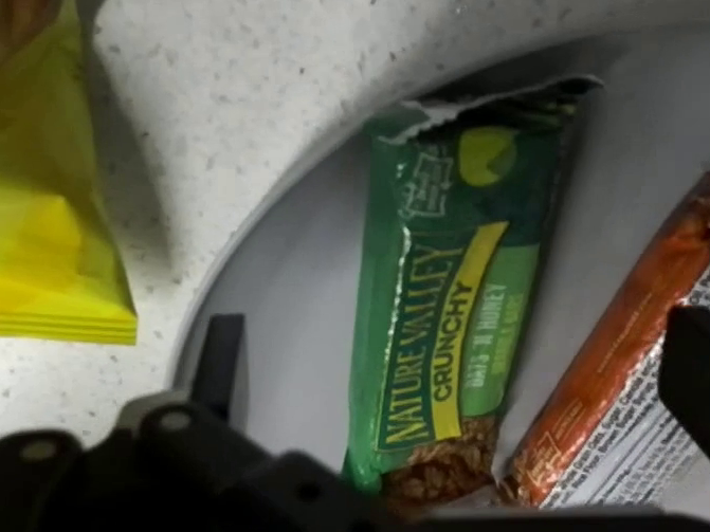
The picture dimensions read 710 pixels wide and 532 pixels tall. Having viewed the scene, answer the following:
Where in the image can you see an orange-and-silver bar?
(621, 337)

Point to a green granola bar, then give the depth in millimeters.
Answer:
[450, 304], 185 millimeters

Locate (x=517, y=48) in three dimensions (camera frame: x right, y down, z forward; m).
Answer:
(0.038, -0.052, 0.185)

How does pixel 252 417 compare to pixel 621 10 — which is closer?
pixel 621 10

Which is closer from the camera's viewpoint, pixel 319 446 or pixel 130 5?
pixel 130 5

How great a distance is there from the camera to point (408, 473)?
214 mm

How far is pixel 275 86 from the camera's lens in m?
0.19

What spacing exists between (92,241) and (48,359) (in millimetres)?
68

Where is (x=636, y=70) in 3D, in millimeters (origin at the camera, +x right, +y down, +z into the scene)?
(64, -45, 181)

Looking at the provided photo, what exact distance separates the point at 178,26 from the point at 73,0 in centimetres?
2.5

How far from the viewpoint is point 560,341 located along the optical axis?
0.747 ft

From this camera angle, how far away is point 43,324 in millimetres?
192

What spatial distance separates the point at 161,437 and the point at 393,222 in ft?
0.27

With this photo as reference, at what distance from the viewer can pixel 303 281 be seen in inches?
8.30

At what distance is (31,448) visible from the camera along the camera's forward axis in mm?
103

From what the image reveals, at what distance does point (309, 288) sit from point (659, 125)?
0.321 ft

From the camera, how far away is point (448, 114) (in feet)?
0.52

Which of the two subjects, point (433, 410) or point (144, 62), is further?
point (433, 410)

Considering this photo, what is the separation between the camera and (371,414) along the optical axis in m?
0.20
